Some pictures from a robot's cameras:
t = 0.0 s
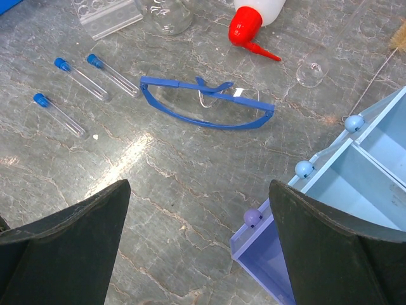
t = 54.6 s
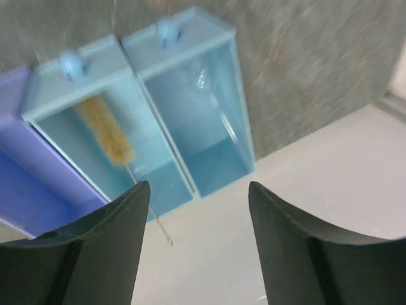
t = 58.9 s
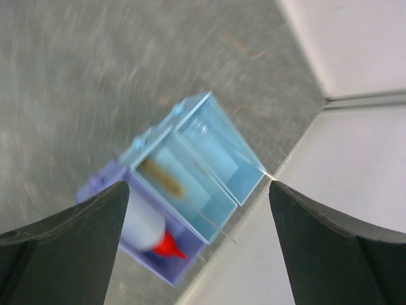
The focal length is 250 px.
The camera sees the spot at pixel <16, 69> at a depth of 29.3 centimeters.
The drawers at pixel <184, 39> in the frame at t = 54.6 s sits 18.7 centimeters from the camera.
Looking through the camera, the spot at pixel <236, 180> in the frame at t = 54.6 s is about 28.8 centimeters away.
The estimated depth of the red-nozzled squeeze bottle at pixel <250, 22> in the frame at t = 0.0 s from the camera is 28.4 centimeters.
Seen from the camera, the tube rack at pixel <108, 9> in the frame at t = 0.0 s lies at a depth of 30.5 centimeters.
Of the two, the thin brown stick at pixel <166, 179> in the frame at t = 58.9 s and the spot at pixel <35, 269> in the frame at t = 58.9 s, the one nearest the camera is the spot at pixel <35, 269> in the frame at t = 58.9 s.
